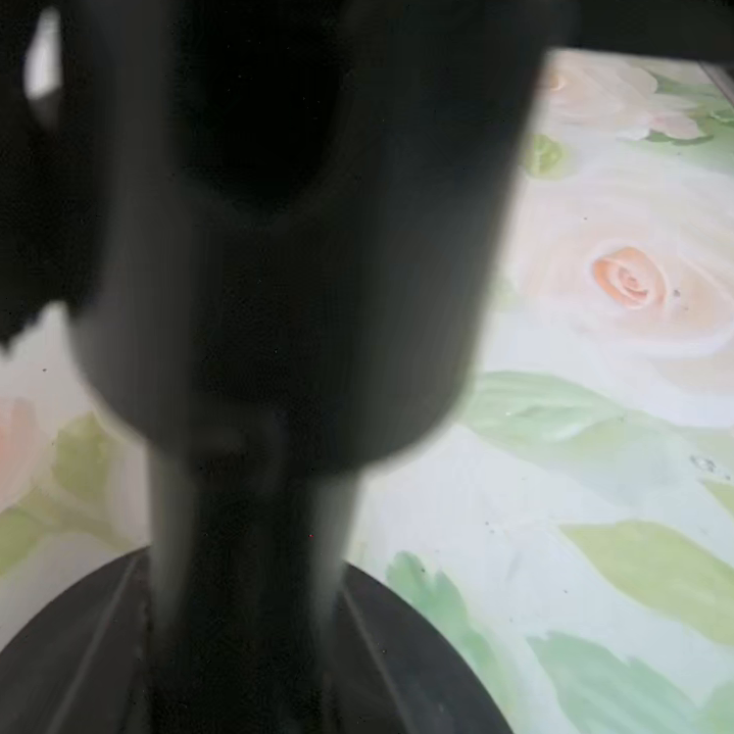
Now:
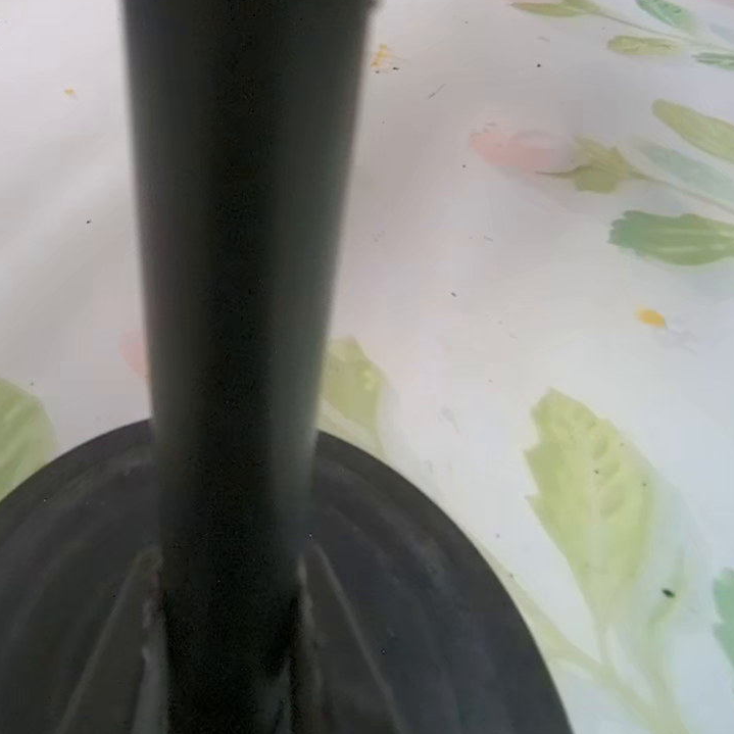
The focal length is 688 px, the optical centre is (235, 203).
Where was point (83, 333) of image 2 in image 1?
out of view
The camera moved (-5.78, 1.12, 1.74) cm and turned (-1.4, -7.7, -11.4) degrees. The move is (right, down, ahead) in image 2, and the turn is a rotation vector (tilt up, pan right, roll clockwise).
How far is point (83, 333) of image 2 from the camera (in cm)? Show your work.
Match in image 1: out of view, so can't triangulate
Depth ~ 18.9 cm
